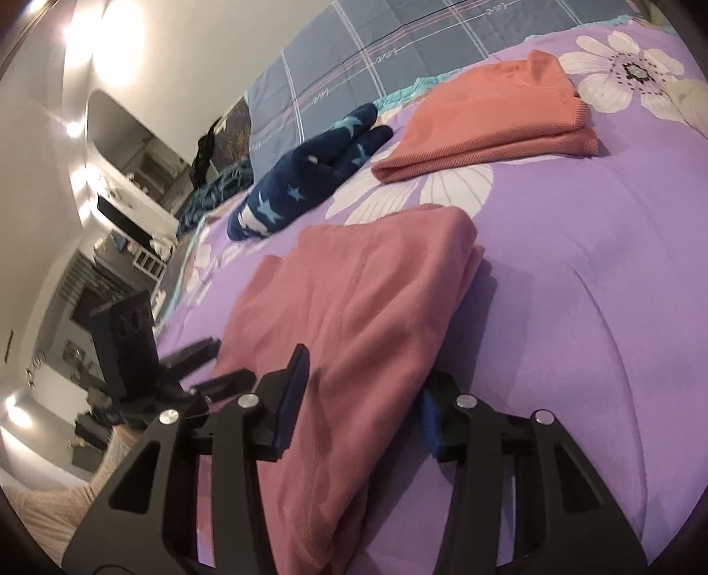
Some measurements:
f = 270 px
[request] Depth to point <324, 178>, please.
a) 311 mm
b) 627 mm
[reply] a
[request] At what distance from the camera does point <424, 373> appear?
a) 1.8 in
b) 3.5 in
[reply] b
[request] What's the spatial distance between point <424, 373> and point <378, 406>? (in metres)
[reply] 0.020 m
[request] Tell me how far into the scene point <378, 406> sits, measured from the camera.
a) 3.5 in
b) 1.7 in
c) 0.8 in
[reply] a
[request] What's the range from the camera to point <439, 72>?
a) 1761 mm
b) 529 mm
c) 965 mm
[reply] b
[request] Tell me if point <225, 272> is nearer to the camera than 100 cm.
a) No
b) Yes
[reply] b
